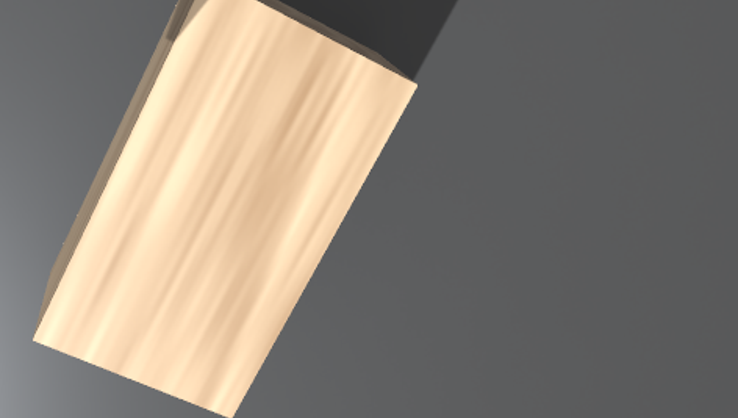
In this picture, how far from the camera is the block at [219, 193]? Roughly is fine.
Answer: 137 millimeters
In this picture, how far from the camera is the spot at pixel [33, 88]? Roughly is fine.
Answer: 153 millimeters
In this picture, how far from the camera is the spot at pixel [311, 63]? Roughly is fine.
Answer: 134 millimeters
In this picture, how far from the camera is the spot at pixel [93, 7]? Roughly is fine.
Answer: 151 millimeters
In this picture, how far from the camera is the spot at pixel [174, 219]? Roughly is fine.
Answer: 137 millimeters
